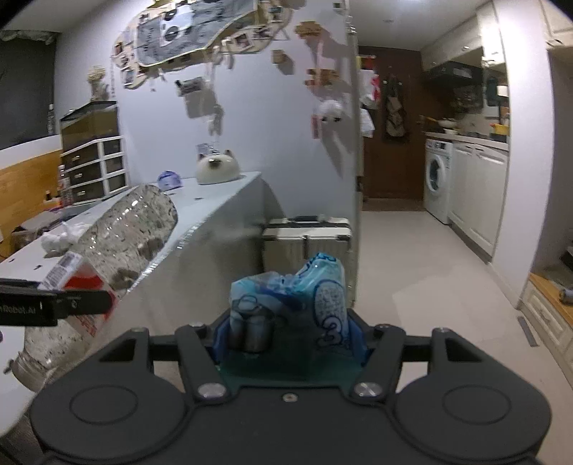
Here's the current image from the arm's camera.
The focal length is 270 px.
(1) Pixel [419, 44] — depth?
(A) 206 cm (B) 138 cm
Solution: (A) 206 cm
(2) What's the distance to pixel [282, 63] from the camera position?
(A) 195 cm (B) 42 cm (C) 19 cm (D) 90 cm
Solution: (D) 90 cm
(3) 20 cm: is pixel [249, 364] farther than that from the camera?
(A) Yes (B) No
Solution: (B) No
